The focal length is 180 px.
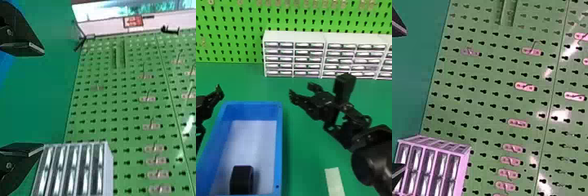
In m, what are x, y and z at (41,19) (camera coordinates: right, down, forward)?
(-0.208, -0.297, 0.696)

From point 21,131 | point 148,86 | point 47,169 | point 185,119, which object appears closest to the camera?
point 21,131

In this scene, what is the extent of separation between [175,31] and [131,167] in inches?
31.04

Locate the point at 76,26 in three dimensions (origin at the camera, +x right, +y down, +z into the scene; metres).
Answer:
(-0.131, -0.447, 1.130)

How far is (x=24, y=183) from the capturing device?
516 mm

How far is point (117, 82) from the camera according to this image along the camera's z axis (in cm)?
93.8

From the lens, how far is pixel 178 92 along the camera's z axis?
815mm

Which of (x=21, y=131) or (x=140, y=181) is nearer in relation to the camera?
(x=21, y=131)

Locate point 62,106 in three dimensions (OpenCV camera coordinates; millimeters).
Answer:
(-154, 38, 811)

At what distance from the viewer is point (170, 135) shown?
691mm

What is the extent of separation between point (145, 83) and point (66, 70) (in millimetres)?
405

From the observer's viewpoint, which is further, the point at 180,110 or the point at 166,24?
the point at 166,24

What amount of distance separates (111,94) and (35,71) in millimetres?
396

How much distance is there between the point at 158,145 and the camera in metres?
0.680

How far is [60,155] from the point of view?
0.575m

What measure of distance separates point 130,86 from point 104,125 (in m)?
0.257

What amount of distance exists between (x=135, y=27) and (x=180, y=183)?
1275mm

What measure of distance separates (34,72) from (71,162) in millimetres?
318

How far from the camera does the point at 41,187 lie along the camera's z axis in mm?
525

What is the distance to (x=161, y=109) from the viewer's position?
780 mm

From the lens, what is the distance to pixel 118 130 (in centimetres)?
76.2

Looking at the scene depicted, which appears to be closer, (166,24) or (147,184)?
(147,184)

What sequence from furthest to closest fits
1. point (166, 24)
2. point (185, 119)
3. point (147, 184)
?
1. point (166, 24)
2. point (185, 119)
3. point (147, 184)
